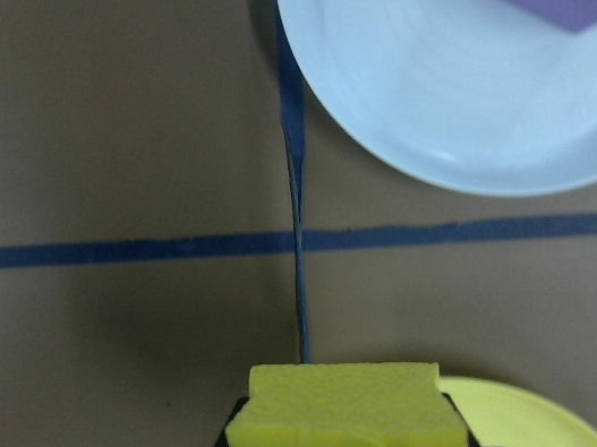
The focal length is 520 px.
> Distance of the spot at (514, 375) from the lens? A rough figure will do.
That's 25 cm.
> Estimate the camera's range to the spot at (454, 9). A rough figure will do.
Looks like 22 cm.
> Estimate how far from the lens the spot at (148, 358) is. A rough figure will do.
25 cm from the camera.
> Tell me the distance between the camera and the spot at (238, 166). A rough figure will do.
Maybe 24 cm.
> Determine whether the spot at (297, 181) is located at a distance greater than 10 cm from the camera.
yes
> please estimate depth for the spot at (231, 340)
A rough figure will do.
25 cm or so.
